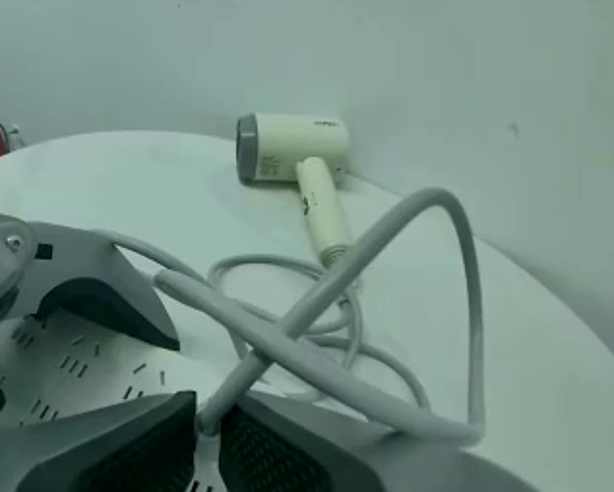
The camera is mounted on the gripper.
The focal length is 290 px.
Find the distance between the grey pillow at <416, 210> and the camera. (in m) no grey pillow in this image
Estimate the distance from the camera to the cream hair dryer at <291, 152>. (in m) 0.300
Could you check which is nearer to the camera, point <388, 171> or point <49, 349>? point <49, 349>
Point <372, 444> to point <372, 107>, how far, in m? 0.331
